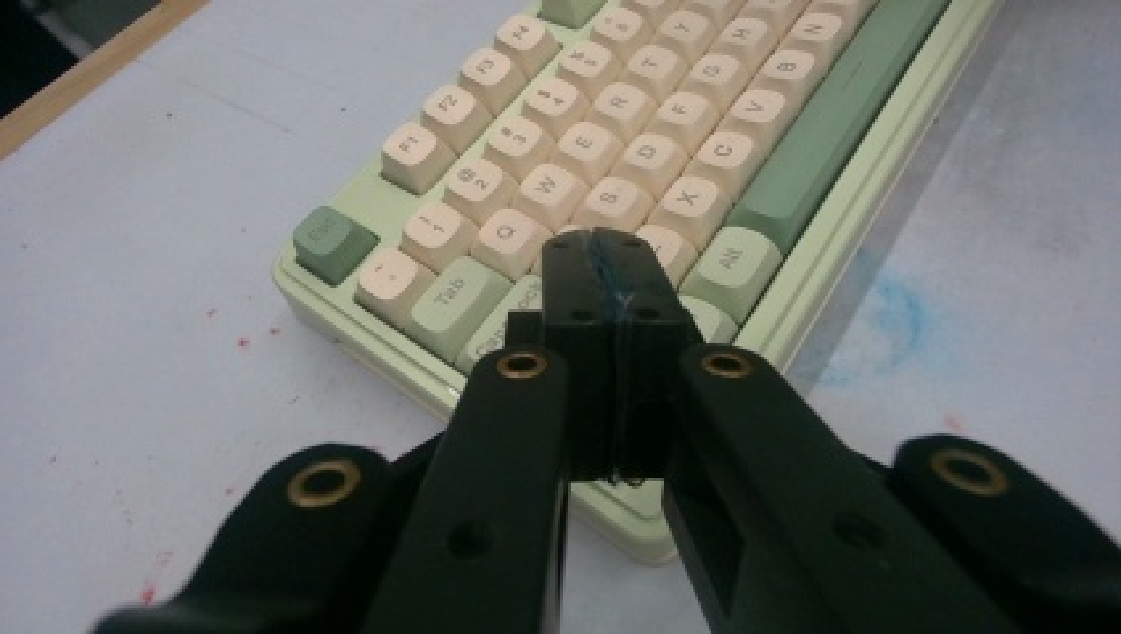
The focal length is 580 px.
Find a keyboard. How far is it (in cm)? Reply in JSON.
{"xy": [701, 125], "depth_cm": 16.7}
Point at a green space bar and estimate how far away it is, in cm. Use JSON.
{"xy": [781, 202], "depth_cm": 14.8}
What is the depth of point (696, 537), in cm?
7.7
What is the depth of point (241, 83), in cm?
29.0
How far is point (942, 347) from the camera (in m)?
0.148
